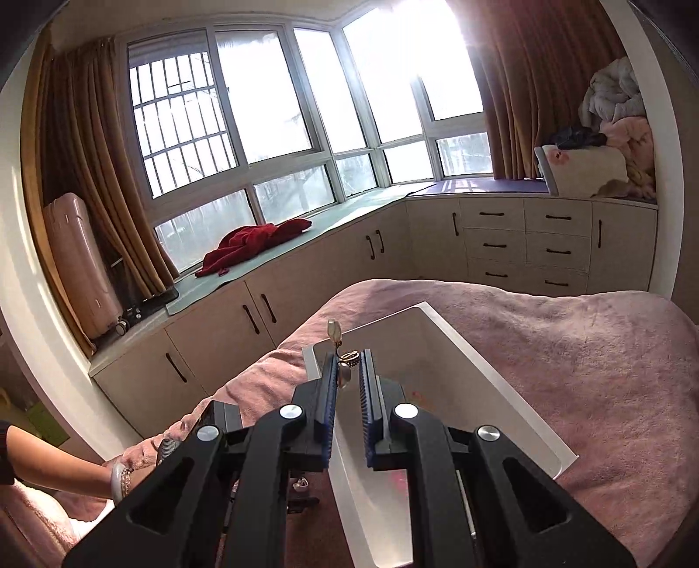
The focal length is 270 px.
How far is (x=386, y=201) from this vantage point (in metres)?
1.524

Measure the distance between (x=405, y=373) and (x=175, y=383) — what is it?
85.0 centimetres

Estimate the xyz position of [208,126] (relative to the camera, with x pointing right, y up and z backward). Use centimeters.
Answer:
(-103.9, 120.9, -150.6)

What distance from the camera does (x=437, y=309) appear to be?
1.543 feet

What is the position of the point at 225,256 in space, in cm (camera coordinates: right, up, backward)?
(-57.0, 15.7, -113.3)

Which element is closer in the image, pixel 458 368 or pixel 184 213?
pixel 458 368

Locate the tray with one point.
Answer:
(466, 371)

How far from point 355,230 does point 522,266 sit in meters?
0.883

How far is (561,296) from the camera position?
1065 millimetres

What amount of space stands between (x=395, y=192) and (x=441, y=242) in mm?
513

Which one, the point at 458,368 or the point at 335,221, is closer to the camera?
the point at 458,368

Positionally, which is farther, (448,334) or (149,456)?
(149,456)

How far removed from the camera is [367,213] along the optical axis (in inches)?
51.96

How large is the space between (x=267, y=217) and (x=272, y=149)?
0.492 metres

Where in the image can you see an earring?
[344,369]

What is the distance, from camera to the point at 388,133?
6.562 feet

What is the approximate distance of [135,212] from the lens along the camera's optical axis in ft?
3.072

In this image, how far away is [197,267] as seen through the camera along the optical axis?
134.8 cm

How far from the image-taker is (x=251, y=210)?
1570mm
